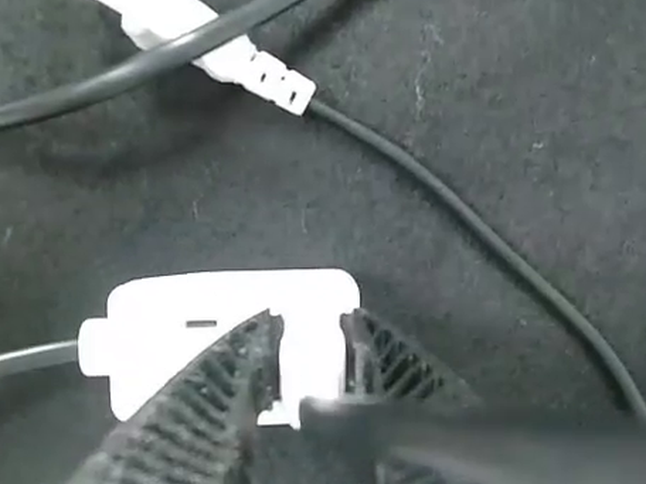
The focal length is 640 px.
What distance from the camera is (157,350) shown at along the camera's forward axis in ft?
0.424

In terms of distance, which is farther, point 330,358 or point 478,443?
point 330,358

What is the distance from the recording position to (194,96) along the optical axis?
141 mm

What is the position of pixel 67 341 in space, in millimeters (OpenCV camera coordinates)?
(-56, 22, 144)

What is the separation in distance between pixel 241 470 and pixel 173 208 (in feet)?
0.217

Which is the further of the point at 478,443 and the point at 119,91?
the point at 119,91

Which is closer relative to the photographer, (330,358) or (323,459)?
(330,358)

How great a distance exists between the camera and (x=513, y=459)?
0.087m

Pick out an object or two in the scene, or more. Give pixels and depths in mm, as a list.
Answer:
- white rounded outlet socket block (172, 320): 130 mm

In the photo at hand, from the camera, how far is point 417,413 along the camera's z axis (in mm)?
98

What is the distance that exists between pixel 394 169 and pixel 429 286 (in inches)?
1.06

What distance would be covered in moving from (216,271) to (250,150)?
0.089 feet

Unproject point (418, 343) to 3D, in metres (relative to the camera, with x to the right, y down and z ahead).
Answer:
(0.021, 0.022, 0.141)

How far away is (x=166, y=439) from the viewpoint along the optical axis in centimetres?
9.4

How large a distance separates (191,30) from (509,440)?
0.299 feet

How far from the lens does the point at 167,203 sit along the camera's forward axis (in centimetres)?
14.2

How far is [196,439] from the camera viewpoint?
0.095 metres

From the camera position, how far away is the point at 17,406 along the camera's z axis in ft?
0.477
